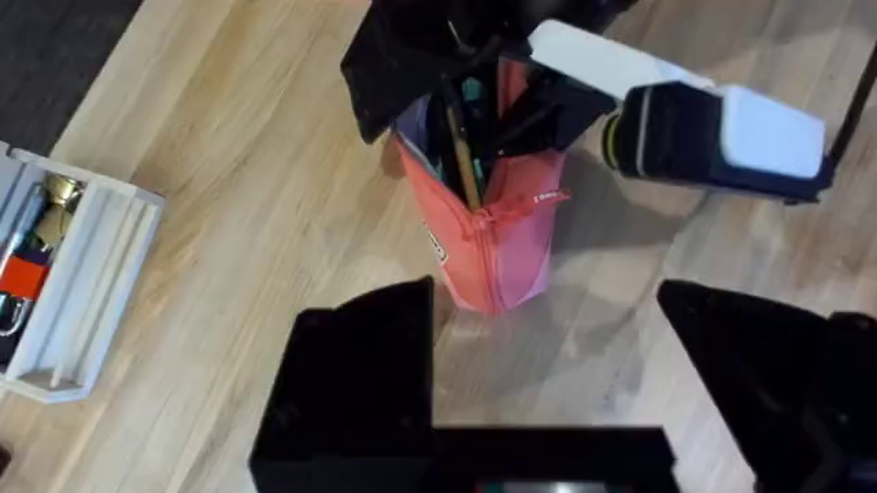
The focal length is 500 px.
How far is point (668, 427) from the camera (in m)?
0.386
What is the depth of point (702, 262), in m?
0.403
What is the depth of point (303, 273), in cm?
43.0
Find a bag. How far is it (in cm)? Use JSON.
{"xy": [491, 240], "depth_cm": 32.8}
